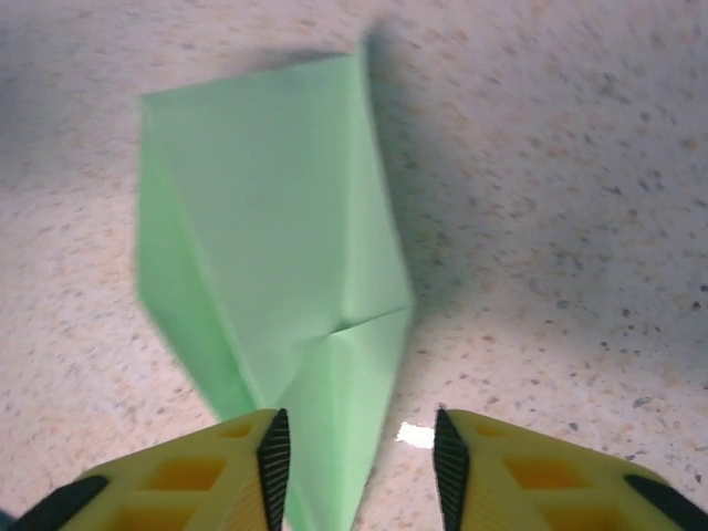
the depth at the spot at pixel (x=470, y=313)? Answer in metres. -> 0.152
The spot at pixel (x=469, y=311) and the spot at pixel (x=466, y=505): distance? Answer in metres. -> 0.087
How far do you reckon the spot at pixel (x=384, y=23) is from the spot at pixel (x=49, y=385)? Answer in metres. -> 0.266
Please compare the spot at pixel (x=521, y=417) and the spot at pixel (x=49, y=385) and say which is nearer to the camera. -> spot at pixel (x=521, y=417)
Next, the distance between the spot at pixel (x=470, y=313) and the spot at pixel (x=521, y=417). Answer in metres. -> 0.039
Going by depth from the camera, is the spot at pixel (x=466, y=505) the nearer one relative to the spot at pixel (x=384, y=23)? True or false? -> true
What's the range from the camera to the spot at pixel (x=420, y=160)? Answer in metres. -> 0.156
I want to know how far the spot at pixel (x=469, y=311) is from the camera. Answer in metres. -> 0.152
